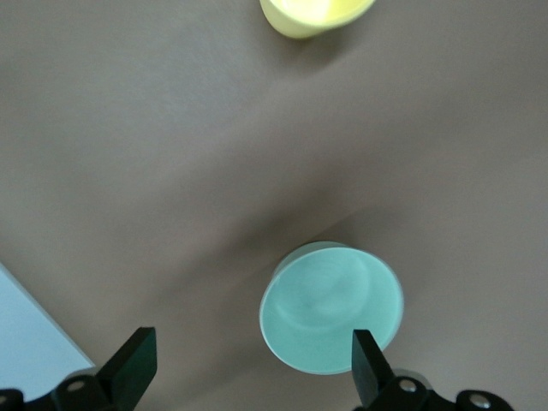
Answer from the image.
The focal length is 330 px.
Q1. Relative to the gripper's current aim, how far over and up or down is the smooth bright yellow plastic cup near column 300, row 19?
Options: right by 0.9 inches, up by 6.5 inches | right by 0.9 inches, down by 6.5 inches | left by 0.9 inches, down by 6.5 inches | left by 0.9 inches, up by 6.5 inches
A1. right by 0.9 inches, up by 6.5 inches

Q2. Checking: how far is the smooth bright yellow plastic cup near column 300, row 19 from my camera right now?
Options: 10.8 inches | 16.2 inches | 7.1 inches
A2. 7.1 inches

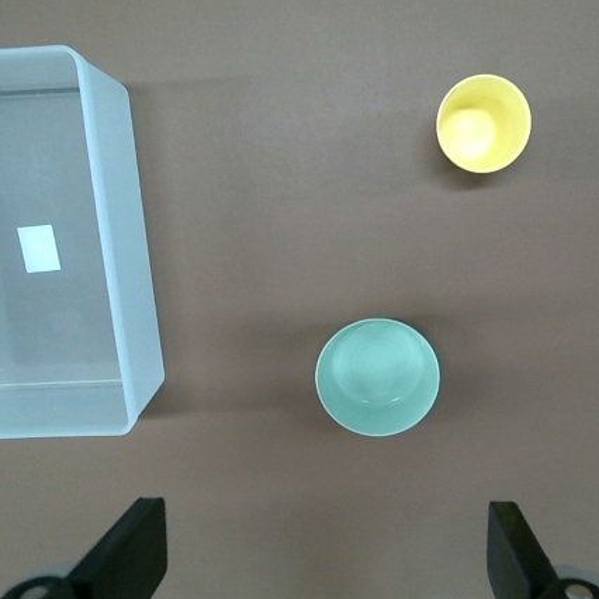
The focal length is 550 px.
Q3. Relative to the gripper's current aim, how far over and up or down is the smooth bright yellow plastic cup near column 482, row 124?
Options: left by 4.8 inches, down by 7.9 inches | left by 4.8 inches, up by 7.9 inches | right by 4.8 inches, down by 7.9 inches | right by 4.8 inches, up by 7.9 inches
A3. right by 4.8 inches, up by 7.9 inches

Q4. Checking: how far is the mint-green bowl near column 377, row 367 from my camera right now?
Options: 49.0 inches | 22.8 inches
A4. 22.8 inches

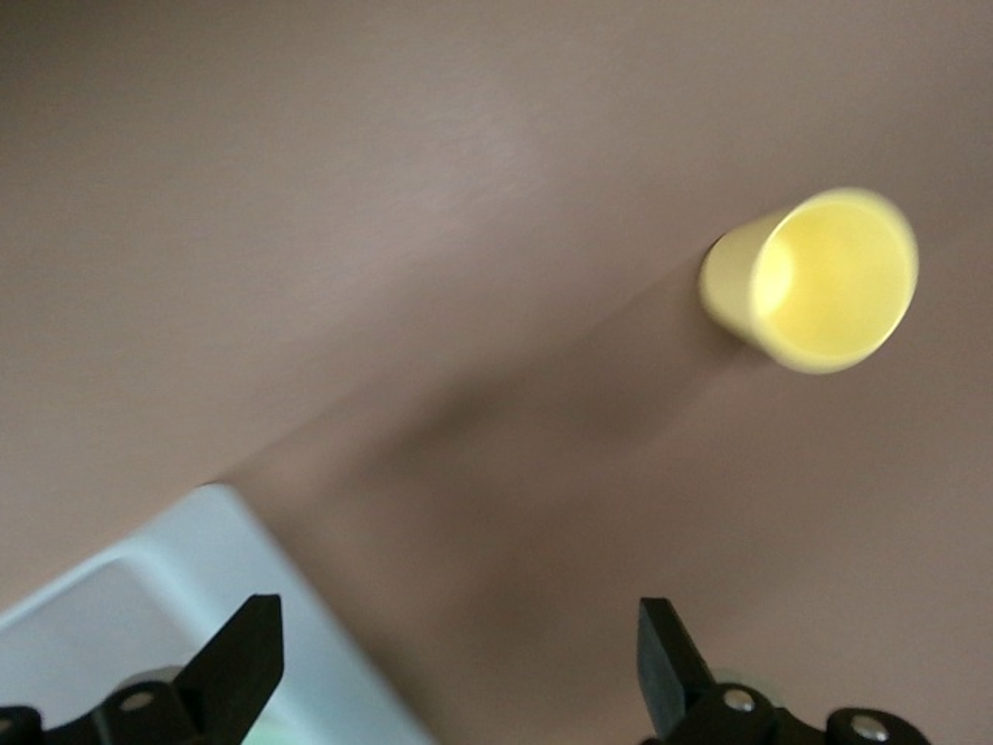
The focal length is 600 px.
Q5. Relative to the gripper's current aim, how far over and up or down is the smooth bright yellow plastic cup?
Options: right by 7.4 inches, up by 4.0 inches | right by 7.4 inches, down by 4.0 inches | left by 7.4 inches, up by 4.0 inches | left by 7.4 inches, down by 4.0 inches
A5. right by 7.4 inches, up by 4.0 inches

Q6. Checking: how far is the smooth bright yellow plastic cup from my camera right now?
Options: 3.0 inches | 13.4 inches | 8.2 inches | 5.0 inches
A6. 13.4 inches

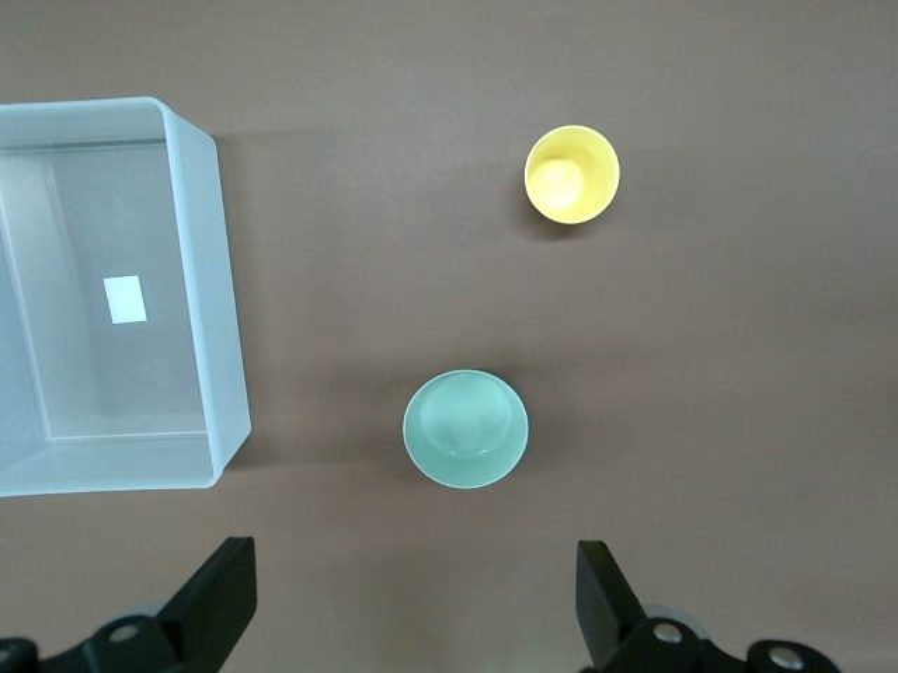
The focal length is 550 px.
Q7. Relative to the gripper's current aim, how far over and up or down is the smooth bright yellow plastic cup?
Options: right by 4.8 inches, down by 7.6 inches | left by 4.8 inches, down by 7.6 inches | right by 4.8 inches, up by 7.6 inches | left by 4.8 inches, up by 7.6 inches
A7. right by 4.8 inches, up by 7.6 inches

Q8. Checking: how far is the smooth bright yellow plastic cup from my camera right now?
Options: 5.7 inches | 20.3 inches | 10.7 inches | 38.3 inches
A8. 20.3 inches

